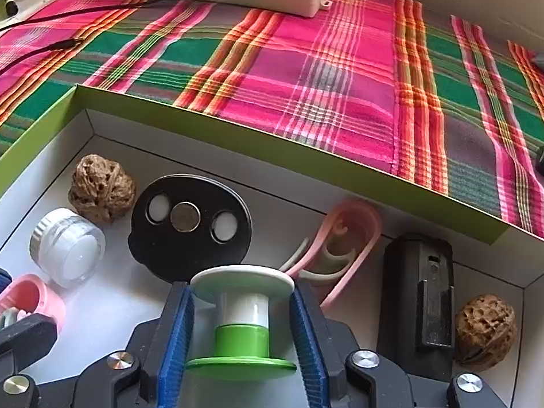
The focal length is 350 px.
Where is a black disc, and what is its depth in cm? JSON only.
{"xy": [185, 237], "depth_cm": 12.7}
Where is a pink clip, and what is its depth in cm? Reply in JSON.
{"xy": [350, 214], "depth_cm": 13.2}
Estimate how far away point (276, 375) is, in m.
0.095
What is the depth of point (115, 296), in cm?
13.1
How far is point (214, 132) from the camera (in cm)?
14.4
